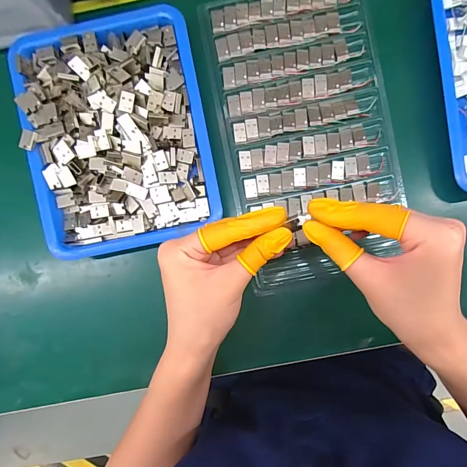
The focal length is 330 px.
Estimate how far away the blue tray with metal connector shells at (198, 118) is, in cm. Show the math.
Endpoints: (91, 19), (138, 247)
Physical size ≈ 22.5 cm
Size in the image = √((138 − 91)² + (247 − 19)²) = 233 px
Distance = focal length × physical size ÷ size in the image = 330 × 22.5 ÷ 233 = 31.9 cm
